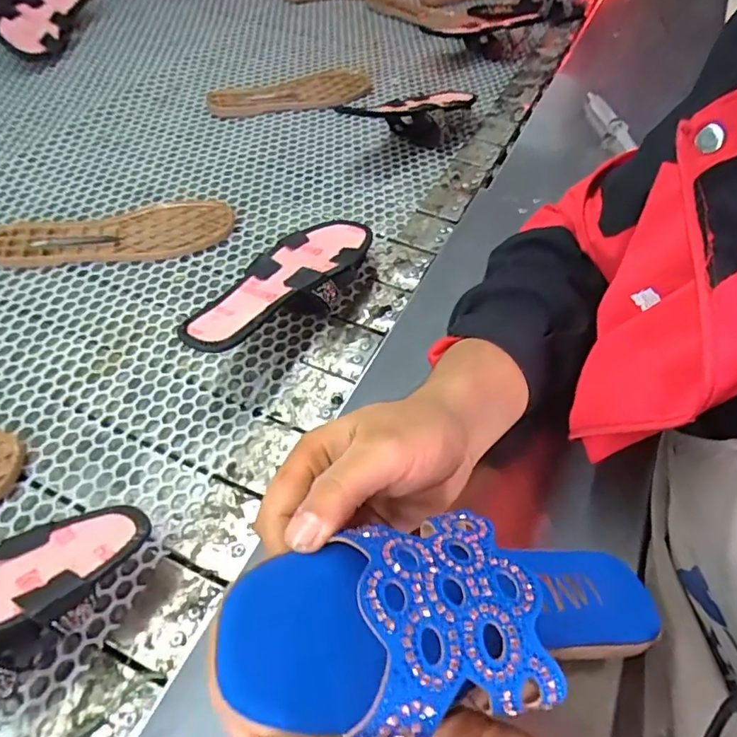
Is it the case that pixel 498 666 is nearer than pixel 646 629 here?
Yes

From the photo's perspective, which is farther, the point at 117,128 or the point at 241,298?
the point at 117,128

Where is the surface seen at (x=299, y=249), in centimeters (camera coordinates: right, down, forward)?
(-6.9, -12.0, 52.6)

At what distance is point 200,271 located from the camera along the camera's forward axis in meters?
0.561

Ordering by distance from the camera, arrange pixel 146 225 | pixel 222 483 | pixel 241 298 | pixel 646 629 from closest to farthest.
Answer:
1. pixel 646 629
2. pixel 222 483
3. pixel 241 298
4. pixel 146 225

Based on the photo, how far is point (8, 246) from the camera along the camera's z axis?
0.569m

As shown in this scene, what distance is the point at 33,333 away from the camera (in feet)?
1.666

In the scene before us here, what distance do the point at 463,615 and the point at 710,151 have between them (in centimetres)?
22.1

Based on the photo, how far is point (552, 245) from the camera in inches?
15.46

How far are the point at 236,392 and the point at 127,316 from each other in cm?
14.6

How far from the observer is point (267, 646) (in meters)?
0.204

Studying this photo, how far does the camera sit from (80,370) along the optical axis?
0.480 metres

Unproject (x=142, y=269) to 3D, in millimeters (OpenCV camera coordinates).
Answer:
(-240, -106, 562)

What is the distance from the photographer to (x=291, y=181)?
64.6 cm

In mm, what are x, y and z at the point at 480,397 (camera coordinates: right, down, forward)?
(71, 18, 323)

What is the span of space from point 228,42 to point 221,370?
0.608 m

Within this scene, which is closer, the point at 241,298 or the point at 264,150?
the point at 241,298

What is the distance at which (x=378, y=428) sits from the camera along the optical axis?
0.264 meters

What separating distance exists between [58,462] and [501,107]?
0.726 metres

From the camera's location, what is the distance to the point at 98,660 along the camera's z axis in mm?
340

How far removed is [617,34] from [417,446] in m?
0.987

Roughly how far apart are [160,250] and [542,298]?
41.6cm

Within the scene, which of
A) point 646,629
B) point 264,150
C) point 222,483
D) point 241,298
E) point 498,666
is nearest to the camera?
point 498,666
